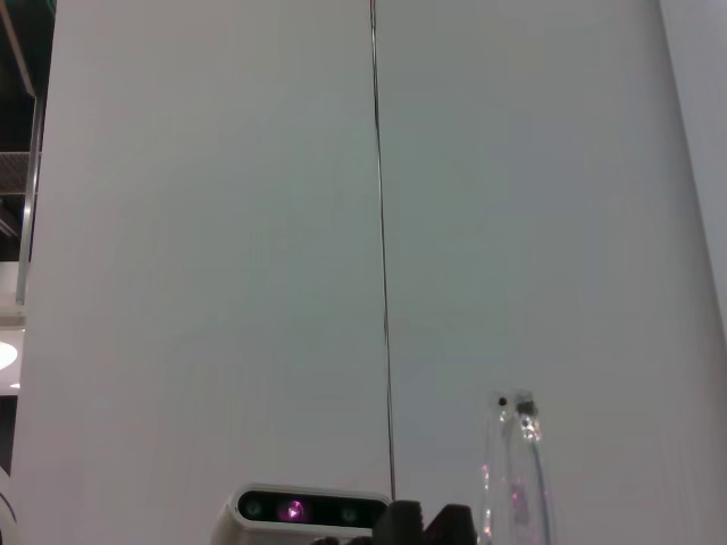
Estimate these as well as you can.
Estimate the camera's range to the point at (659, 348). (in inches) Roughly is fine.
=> Roughly 28 inches.
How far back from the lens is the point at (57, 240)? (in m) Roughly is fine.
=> Roughly 0.73 metres.
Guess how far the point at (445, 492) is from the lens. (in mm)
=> Roughly 674 millimetres.
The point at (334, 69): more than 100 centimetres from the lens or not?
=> No.
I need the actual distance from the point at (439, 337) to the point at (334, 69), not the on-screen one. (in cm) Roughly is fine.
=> Roughly 33 centimetres.
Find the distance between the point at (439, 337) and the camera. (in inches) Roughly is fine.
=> Roughly 28 inches.
